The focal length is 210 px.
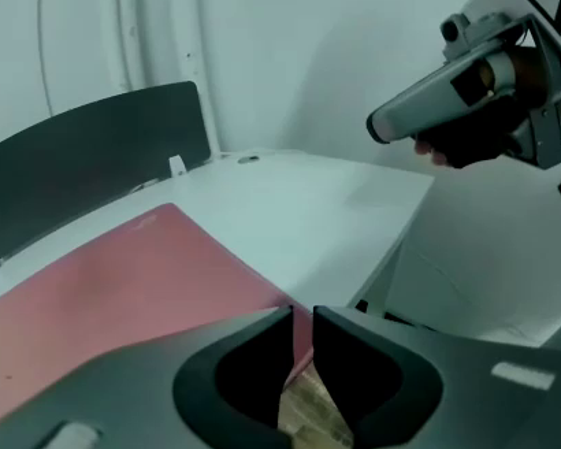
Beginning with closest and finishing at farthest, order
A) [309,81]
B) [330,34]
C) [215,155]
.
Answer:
[330,34], [309,81], [215,155]

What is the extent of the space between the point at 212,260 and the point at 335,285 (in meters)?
0.144

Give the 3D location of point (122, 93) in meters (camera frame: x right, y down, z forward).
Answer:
(-0.391, -0.307, 0.384)

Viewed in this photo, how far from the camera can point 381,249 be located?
8.56 inches

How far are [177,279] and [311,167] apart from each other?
0.372m

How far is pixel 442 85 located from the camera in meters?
0.085

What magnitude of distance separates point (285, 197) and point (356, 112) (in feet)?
1.008

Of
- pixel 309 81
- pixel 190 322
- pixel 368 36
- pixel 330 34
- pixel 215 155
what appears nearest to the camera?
pixel 190 322

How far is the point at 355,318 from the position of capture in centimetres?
8.5

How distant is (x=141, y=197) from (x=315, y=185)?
41.9 centimetres

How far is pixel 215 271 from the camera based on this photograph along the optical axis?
22.5 cm

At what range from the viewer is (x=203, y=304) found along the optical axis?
0.189 meters

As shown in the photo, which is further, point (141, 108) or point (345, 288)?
point (141, 108)

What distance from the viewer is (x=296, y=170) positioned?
1.540 feet

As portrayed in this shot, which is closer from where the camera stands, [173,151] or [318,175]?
[318,175]

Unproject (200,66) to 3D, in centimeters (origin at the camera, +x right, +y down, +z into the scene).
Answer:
(-24.8, -46.5, 50.3)

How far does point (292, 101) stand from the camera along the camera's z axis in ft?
1.842

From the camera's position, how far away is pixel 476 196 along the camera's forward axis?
331 millimetres

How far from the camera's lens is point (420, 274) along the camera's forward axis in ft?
1.635

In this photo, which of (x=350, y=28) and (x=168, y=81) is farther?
(x=168, y=81)

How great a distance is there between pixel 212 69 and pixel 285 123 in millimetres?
354

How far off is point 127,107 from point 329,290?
23.23 inches

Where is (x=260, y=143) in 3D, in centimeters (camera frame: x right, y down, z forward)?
(-7.6, -30.0, 72.9)
